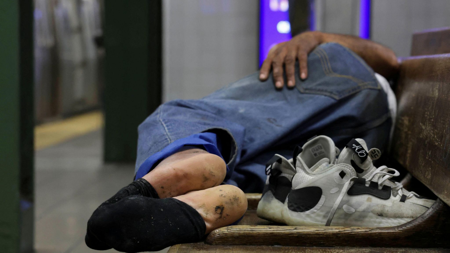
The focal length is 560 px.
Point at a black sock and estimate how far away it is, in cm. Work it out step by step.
Location: (146, 223)
Edge pixels: (88, 225), (204, 223)
Size in pixels = sqrt((204 - 88)**2 + (225 - 223)**2) = 116 px
Actual size ~ 19.3 cm
Depth = focal length * actual size / size in pixels = 560 * 19.3 / 116 = 93.2 cm
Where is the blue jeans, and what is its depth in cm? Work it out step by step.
Location: (276, 115)
Edge pixels: (137, 144), (384, 93)
Size in pixels = sqrt((384 - 137)**2 + (144 - 93)**2) = 252 px
Actual size ~ 60.3 cm
Depth = focal length * actual size / size in pixels = 560 * 60.3 / 252 = 134.0 cm
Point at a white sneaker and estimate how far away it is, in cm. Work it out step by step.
Location: (352, 194)
Edge pixels: (288, 195), (433, 201)
Size in pixels = sqrt((433 - 288)**2 + (201 - 195)**2) = 145 px
Actual size ~ 26.5 cm
Depth = focal length * actual size / size in pixels = 560 * 26.5 / 145 = 102.3 cm
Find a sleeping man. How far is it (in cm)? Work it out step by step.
Location: (245, 139)
Edge pixels: (85, 238), (391, 51)
Size in pixels = sqrt((391 - 85)**2 + (238 - 51)**2) = 359 px
Actual size ~ 82.8 cm
Depth = focal length * actual size / size in pixels = 560 * 82.8 / 359 = 129.2 cm
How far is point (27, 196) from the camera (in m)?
1.788
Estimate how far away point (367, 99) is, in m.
1.347
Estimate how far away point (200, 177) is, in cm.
103.5
